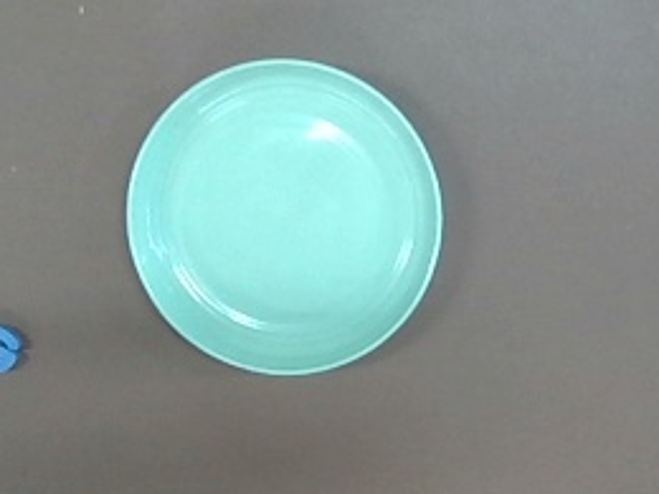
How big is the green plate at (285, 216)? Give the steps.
Physical span ≈ 20.0 cm
Edges: (286, 59), (286, 376)
Apparent span = 376 - 59 = 317 px
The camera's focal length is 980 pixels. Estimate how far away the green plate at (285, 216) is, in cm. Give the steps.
Distance from the camera = focal length * physical span / apparent span = 980 * 20.0 / 317 = 61.8 cm
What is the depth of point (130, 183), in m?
0.610
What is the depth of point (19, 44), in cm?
62.2
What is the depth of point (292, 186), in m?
0.632
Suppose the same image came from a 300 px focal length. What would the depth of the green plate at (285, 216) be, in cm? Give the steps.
Distance from the camera = focal length * physical span / apparent span = 300 * 20.0 / 317 = 18.9 cm
